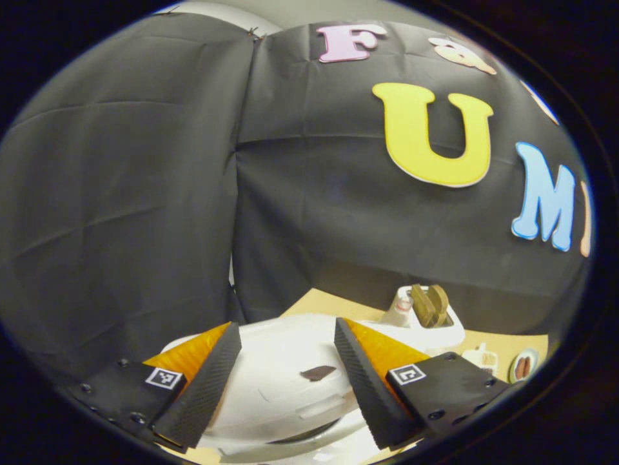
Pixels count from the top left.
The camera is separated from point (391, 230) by 51.5 centimetres.
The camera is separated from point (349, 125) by 50.1 centimetres.
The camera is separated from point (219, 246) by 73.2 centimetres.
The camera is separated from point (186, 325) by 63.3 centimetres.
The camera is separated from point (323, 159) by 56.2 centimetres.
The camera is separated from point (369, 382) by 7.0 centimetres.
